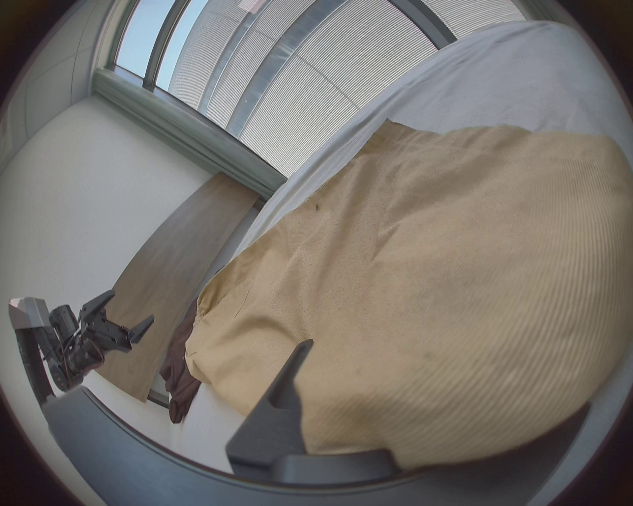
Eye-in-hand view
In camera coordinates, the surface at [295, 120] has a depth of 92.9 centimeters.
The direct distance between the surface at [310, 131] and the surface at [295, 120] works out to 12.0 centimeters.
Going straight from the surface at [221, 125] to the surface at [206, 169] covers 36.7 centimeters.
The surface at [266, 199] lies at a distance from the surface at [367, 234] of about 132.6 centimeters.
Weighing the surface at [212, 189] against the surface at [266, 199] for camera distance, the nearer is the surface at [212, 189].
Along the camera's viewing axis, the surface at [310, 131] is 97.3 centimeters out.
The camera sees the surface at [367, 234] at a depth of 14.6 centimeters.
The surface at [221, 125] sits 98.9 centimeters from the camera.
